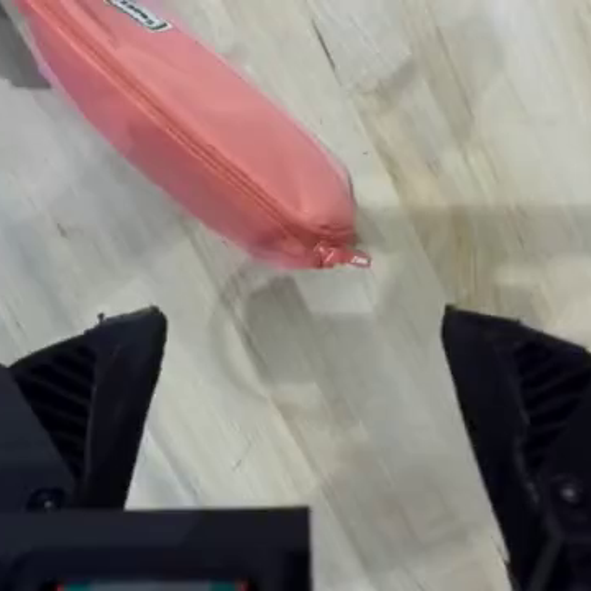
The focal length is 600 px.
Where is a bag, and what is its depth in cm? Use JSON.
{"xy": [189, 122], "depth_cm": 30.7}
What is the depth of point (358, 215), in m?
0.388
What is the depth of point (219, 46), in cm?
37.7
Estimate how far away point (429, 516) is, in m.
0.420
